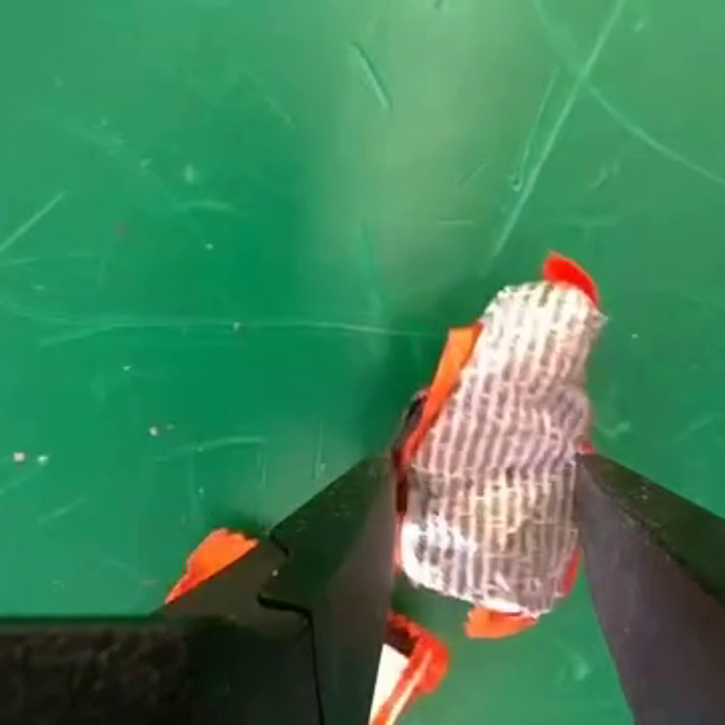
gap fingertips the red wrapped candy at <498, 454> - 1 cm
